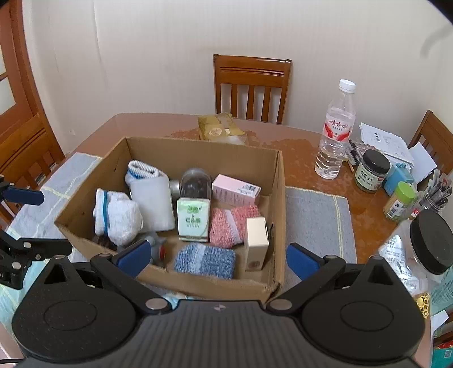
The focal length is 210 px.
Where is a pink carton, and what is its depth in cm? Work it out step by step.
Pixel: (236, 190)
Opposite edges: (212, 185), (257, 200)
Span in pixels = √((257 − 212)² + (200 − 185)²) = 47 px
Actual span ≈ 8.0 cm
Depth = focal length × actual span ÷ span in pixels = 210 × 8.0 ÷ 47 = 35.7 cm
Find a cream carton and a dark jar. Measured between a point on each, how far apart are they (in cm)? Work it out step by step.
Cream carton: pixel (256, 242), depth ≈ 23.2 cm
Dark jar: pixel (197, 184), depth ≈ 34.6 cm
Gap across the image ≈ 10.6 cm
Depth gap = 34.6 − 23.2 = 11.4 cm
Straight-line distance = √(gap across the image² + depth gap²) = √(10.6² + 11.4²) = 15.6 cm
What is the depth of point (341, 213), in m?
0.351
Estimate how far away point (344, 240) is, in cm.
31.0
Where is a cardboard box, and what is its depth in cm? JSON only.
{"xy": [279, 204], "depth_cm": 25.4}
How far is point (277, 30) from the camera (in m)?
0.736
